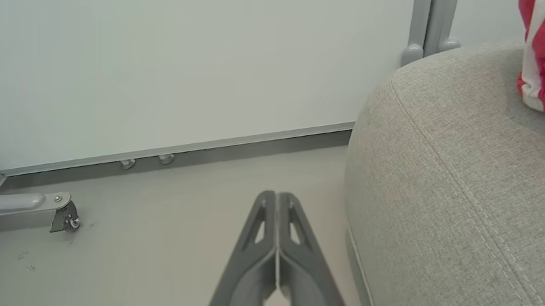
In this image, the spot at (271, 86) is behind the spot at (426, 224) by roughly 16.6 inches.
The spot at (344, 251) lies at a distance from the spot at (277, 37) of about 16.0 inches.
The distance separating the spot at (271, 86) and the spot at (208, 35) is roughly 6.1 inches.
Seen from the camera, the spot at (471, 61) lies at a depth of 13.3 inches.
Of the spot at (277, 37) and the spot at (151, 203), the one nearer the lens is the spot at (277, 37).
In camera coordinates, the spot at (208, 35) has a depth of 23.8 inches.
